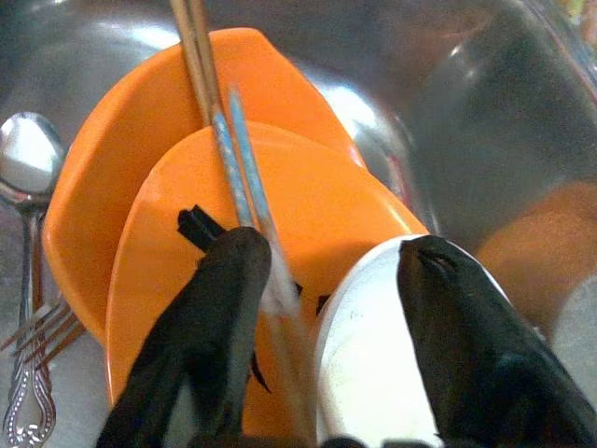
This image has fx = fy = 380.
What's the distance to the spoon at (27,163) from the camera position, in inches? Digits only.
7.5
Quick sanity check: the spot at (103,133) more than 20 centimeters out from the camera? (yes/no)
no
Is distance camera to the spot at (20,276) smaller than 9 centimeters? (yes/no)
no
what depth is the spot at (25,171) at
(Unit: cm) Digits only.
18.8
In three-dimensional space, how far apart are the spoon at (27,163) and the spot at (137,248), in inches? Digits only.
3.3
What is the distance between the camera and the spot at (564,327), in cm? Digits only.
21.8
